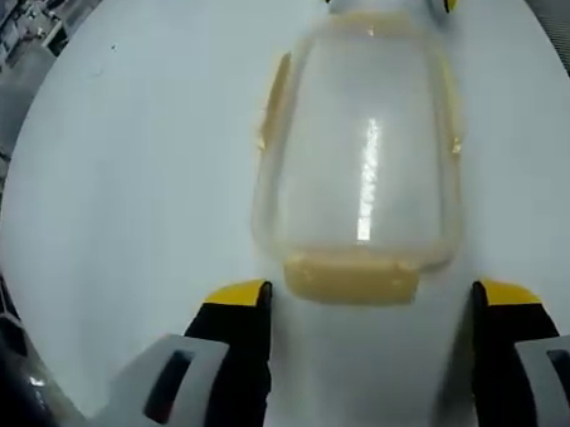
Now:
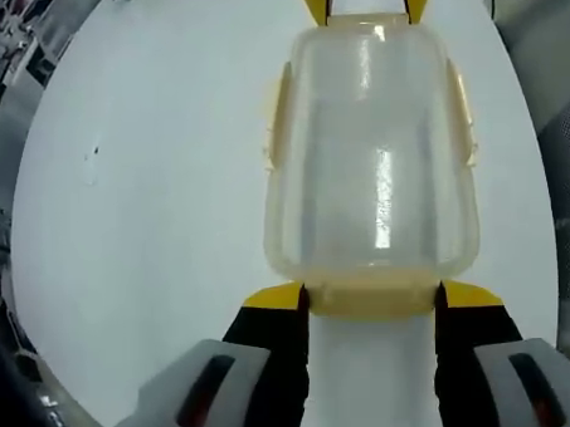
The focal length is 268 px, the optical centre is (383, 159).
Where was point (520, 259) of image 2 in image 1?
[544, 109]
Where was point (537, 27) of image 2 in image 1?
out of view
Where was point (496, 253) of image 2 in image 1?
[513, 95]
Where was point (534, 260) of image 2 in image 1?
[561, 115]
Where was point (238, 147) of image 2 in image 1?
[246, 17]
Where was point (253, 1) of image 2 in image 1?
out of view
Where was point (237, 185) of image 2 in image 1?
[236, 39]
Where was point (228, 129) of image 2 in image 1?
[240, 10]
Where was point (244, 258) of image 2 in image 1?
[222, 91]
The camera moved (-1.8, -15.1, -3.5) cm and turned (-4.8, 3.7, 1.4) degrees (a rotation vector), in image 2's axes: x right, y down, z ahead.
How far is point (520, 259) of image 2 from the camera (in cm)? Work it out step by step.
Match in image 1: (544, 109)
Lens distortion: too large to triangulate
Depth by eye ~ 21.6 cm
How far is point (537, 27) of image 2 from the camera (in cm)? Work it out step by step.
Match in image 1: out of view, so can't triangulate
Depth by eye ~ 29.2 cm
